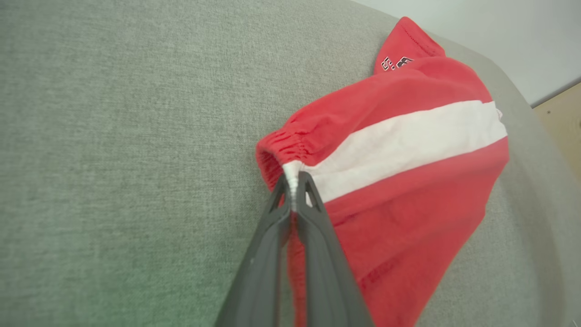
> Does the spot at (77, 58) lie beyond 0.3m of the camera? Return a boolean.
false
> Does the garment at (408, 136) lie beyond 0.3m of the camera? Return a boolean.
false
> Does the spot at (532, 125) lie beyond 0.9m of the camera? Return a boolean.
false
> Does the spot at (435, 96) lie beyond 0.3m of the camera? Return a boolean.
false
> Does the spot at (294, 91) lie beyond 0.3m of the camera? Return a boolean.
false
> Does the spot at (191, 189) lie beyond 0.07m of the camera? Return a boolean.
true
